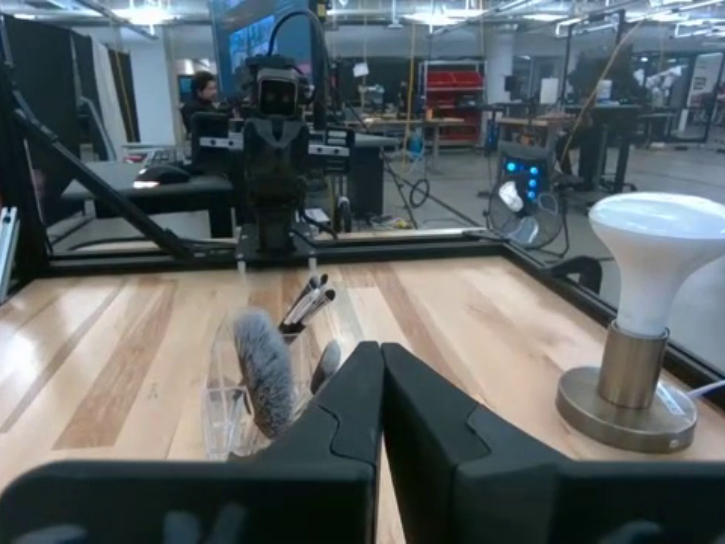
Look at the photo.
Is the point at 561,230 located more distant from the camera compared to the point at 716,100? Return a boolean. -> False
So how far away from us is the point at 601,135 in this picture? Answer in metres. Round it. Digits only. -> 4.4
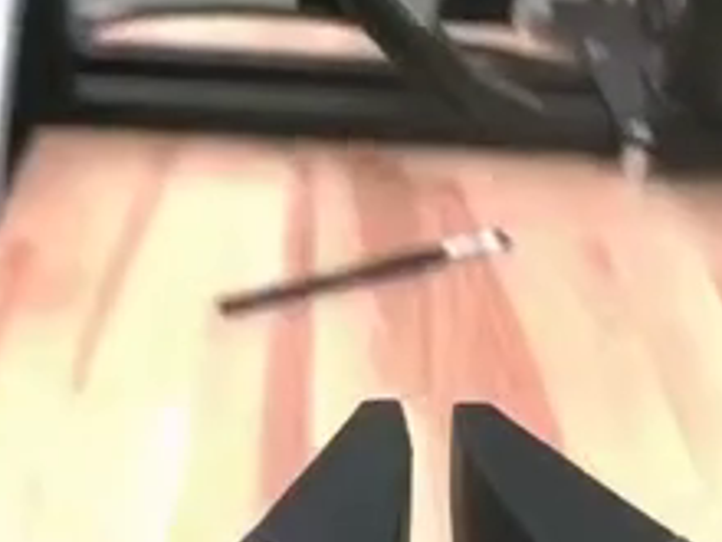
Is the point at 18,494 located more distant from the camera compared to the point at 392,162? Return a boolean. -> False
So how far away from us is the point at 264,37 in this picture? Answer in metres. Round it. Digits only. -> 0.6
